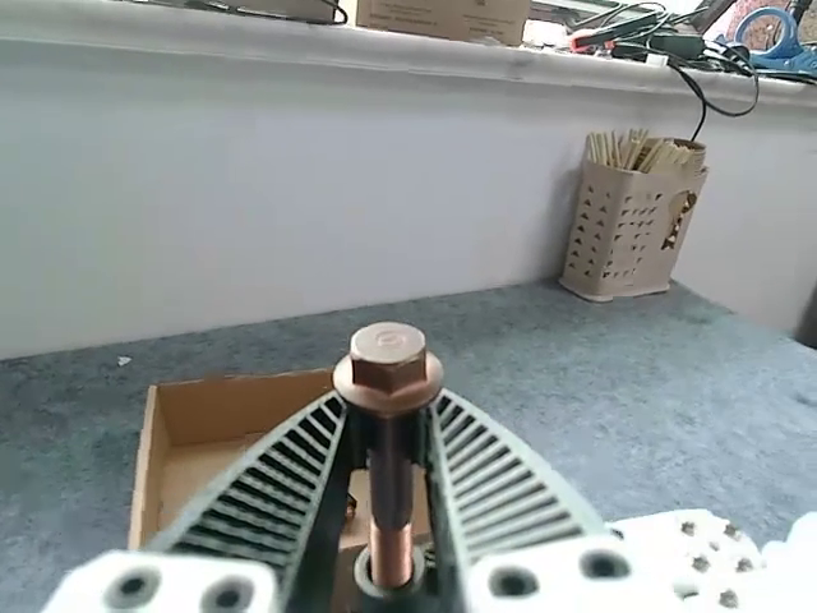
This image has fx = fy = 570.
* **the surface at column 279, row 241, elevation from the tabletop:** 3 in
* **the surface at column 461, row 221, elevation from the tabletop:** 3 in
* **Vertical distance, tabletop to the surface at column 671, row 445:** 0 in
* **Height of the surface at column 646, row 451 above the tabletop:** 0 in
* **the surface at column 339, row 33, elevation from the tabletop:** 10 in
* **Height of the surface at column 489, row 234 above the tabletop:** 3 in
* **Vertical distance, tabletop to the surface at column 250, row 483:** 8 in
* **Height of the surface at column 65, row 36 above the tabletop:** 9 in
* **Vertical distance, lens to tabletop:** 11 in
